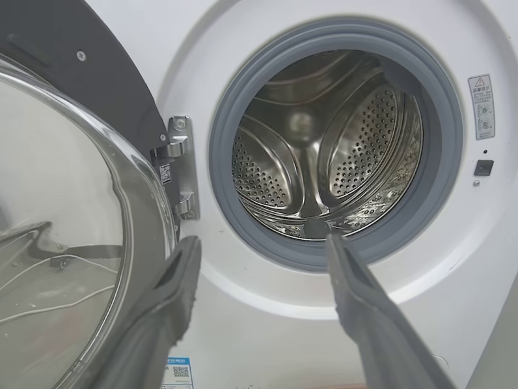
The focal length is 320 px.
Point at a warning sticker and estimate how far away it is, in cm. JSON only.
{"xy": [478, 82], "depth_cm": 38.8}
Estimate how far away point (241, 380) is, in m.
0.595
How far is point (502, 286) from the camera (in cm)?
50.6
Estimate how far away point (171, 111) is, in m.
0.400
